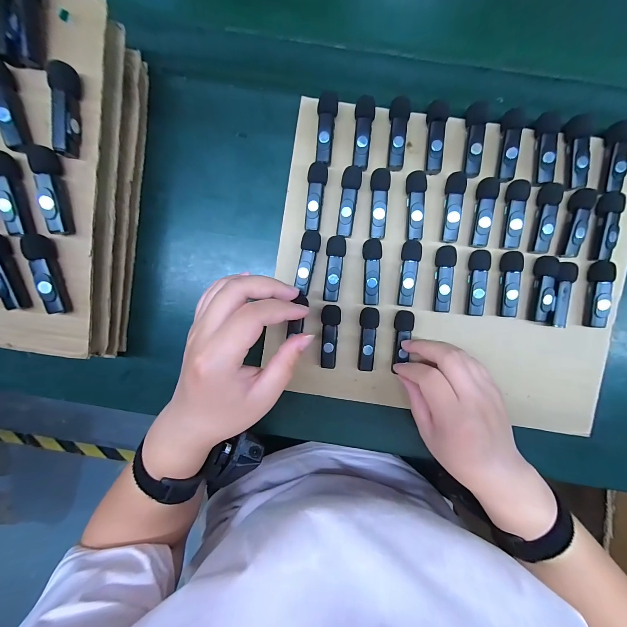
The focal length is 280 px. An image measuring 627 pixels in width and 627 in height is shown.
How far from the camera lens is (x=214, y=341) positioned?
0.569 feet

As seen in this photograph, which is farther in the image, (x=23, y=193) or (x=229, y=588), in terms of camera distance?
(x=23, y=193)

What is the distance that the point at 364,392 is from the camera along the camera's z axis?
0.987 ft

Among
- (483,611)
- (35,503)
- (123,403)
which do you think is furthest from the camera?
(35,503)

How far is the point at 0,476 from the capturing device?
3.408 ft

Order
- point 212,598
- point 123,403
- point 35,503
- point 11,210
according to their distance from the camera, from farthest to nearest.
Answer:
point 35,503, point 123,403, point 11,210, point 212,598

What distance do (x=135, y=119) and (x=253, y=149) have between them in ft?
0.362

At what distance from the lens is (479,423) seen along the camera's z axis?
222 mm

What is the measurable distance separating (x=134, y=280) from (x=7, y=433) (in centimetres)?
130.0

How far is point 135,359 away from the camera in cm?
31.4

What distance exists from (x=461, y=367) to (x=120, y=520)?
333mm

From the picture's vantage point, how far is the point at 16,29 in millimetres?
207

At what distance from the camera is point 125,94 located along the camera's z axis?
25.2 cm

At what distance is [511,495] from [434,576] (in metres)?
0.091

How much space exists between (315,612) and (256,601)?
3.7cm

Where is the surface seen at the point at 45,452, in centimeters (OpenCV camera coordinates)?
(-103.6, 53.7, 108.3)

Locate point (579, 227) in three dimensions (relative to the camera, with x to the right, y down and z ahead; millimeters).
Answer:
(256, -83, 270)

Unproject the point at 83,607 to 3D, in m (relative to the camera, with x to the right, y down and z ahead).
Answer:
(-0.151, 0.193, 0.184)

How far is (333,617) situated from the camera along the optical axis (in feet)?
0.561

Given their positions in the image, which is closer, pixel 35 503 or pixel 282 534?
pixel 282 534

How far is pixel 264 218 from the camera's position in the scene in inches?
11.41

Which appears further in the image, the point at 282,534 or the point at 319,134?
the point at 319,134

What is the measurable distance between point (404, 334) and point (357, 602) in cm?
20.4
